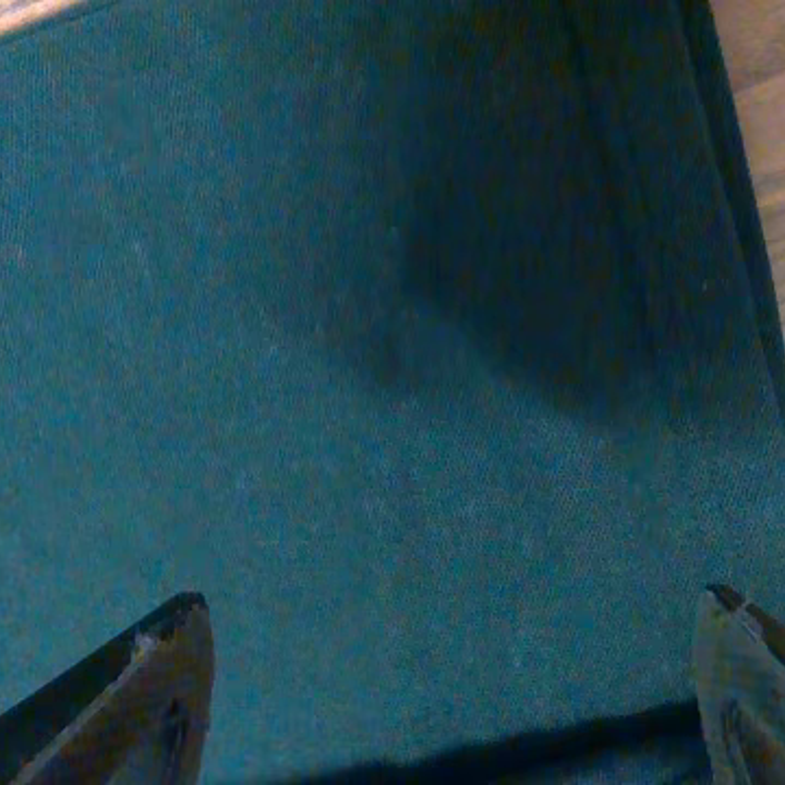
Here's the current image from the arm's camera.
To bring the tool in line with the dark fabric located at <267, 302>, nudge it left.
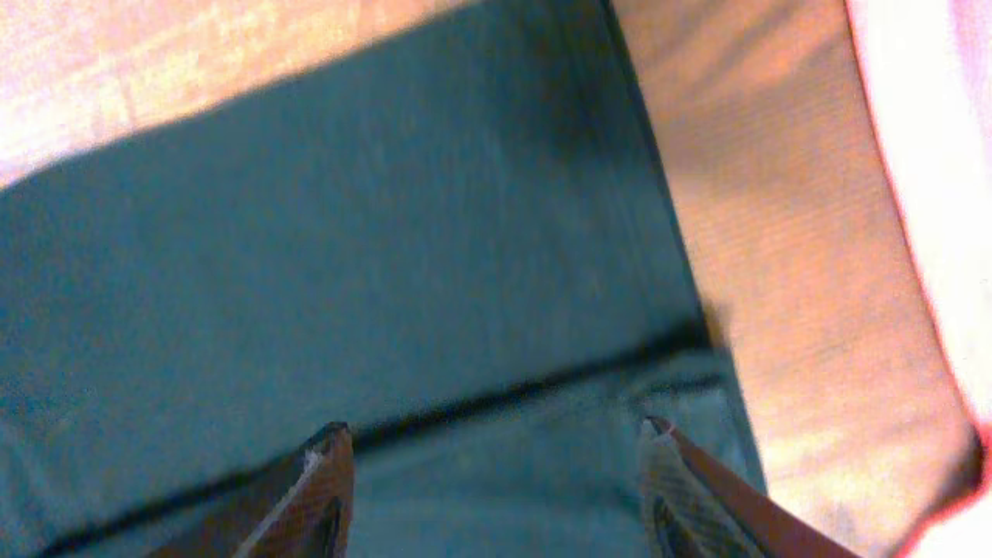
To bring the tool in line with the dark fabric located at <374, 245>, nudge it left.
